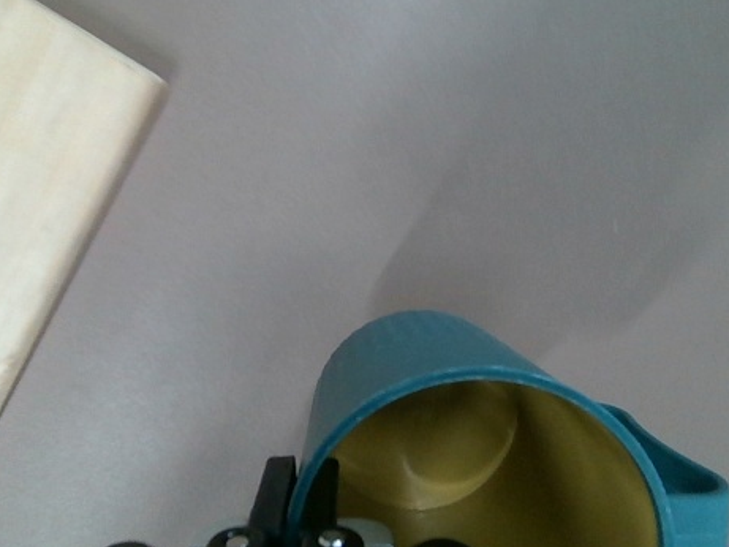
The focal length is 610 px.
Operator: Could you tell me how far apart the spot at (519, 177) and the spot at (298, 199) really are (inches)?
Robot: 3.6 in.
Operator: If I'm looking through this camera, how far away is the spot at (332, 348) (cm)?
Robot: 26.9 cm.
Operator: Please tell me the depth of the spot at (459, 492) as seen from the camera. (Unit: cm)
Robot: 21.5 cm.
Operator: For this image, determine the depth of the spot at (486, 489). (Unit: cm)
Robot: 21.3 cm.
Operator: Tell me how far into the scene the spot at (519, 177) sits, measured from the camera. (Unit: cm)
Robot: 25.6 cm.
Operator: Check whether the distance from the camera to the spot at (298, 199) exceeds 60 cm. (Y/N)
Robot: N.
